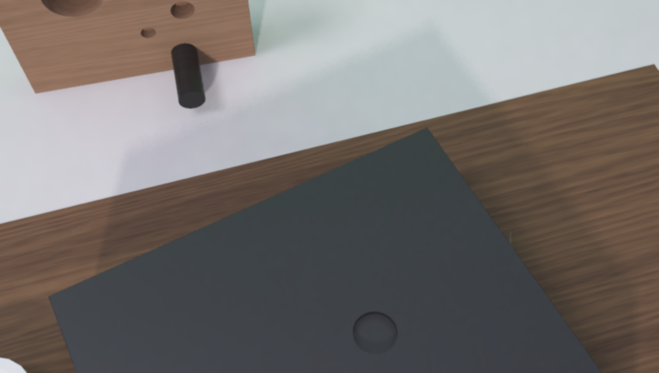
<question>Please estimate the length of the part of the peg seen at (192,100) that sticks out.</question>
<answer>around 0.04 metres</answer>
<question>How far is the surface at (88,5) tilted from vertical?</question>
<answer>around 72°</answer>
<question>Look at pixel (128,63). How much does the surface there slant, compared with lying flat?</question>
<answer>around 90°</answer>
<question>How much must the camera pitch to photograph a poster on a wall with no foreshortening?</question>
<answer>around 59°</answer>
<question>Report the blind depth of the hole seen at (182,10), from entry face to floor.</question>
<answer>around 0.01 metres</answer>
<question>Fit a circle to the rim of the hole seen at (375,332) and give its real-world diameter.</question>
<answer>around 0.02 metres</answer>
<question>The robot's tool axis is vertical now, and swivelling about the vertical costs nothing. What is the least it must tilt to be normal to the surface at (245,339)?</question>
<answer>around 0°</answer>
